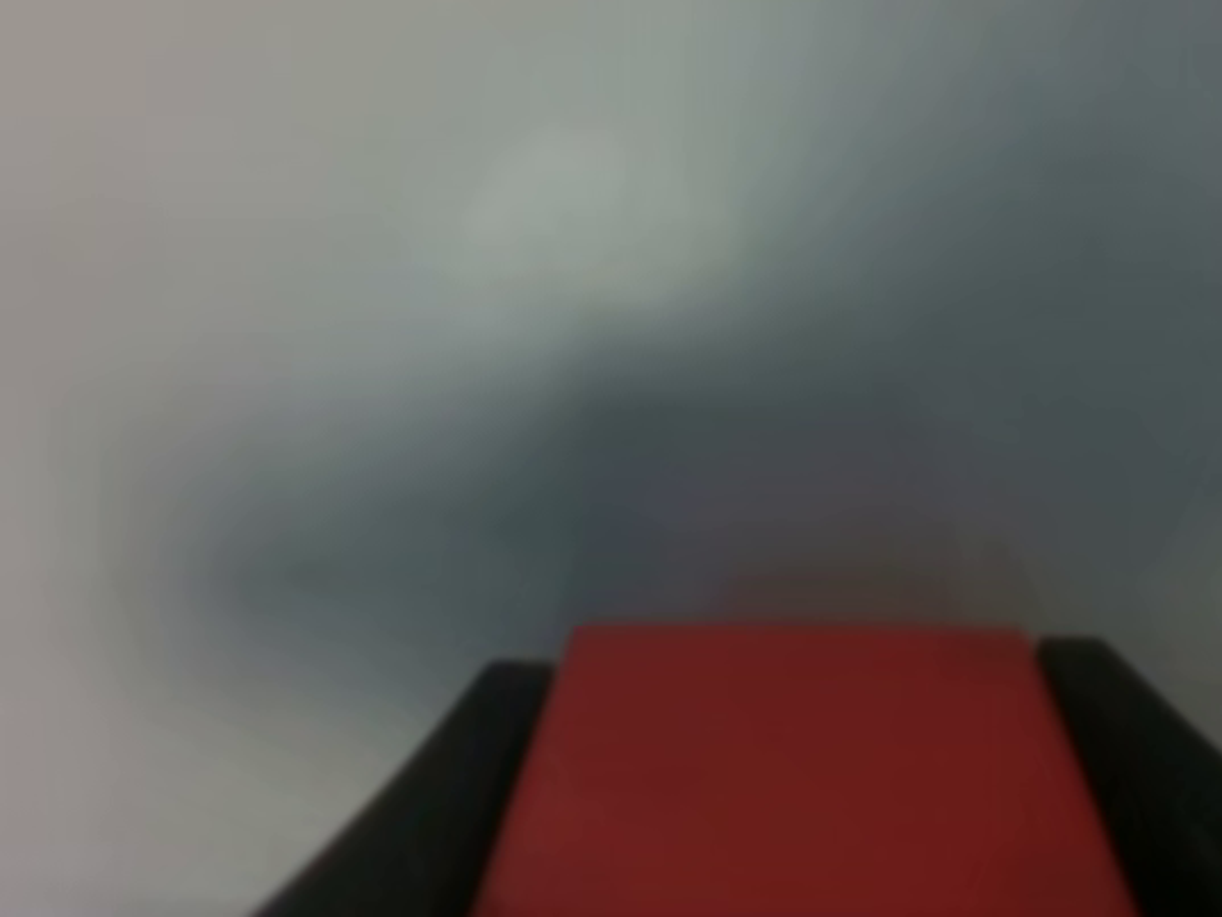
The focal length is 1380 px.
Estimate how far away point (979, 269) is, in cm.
12.3
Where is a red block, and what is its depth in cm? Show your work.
Pixel: (715, 770)
Edges: (524, 771), (1077, 771)
Apparent size = 1077 - 524 = 553 px
True size ≈ 4.0 cm
Distance = focal length * true size / apparent size = 1380 * 4.0 / 553 = 10.0 cm
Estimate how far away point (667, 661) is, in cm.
11.1
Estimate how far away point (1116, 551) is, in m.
0.128
